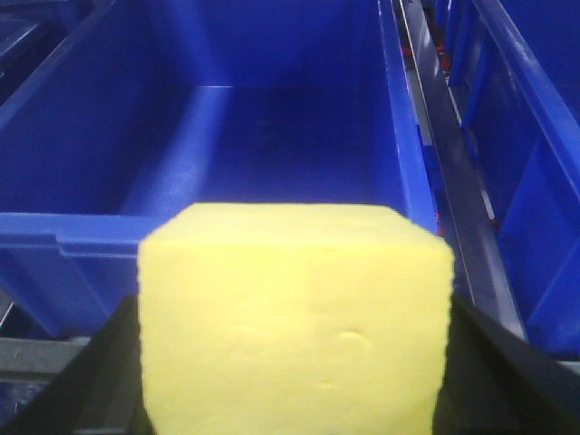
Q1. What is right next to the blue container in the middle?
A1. Another blue container sits to its right, across a narrow gap.

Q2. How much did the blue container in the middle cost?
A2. The photo can't tell me that.

Q3. How do the blue bin at pixel (x=54, y=237) and point (x=513, y=177) compare, which is closer to the camera?
A3. The blue bin at pixel (x=54, y=237)

Q4. I need to know which is nearer the camera, point (x=532, y=99) or point (x=294, y=264).
A4. Point (x=294, y=264)

Q5. I want to know how far the blue bin at pixel (x=54, y=237) is from point (x=513, y=177). In inches, please.
A5. About 14.8 inches

Q6. Determine whether point (x=299, y=196) is positioned farther from the camera than point (x=53, y=186).
A6. Yes

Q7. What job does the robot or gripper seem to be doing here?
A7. It may be moving a yellow item to or from the blue containers, though one photo can't confirm that.

